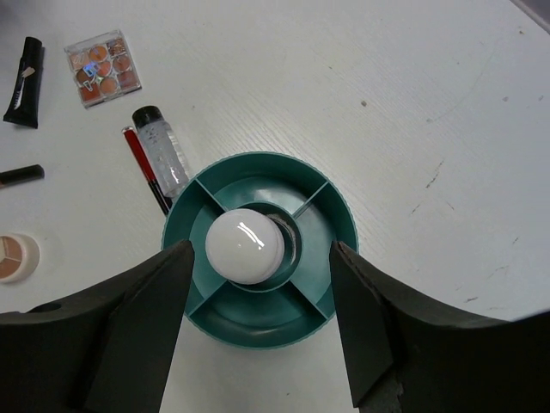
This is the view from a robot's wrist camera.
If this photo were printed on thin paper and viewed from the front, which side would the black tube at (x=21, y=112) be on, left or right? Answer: left
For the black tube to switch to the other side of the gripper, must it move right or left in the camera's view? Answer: right
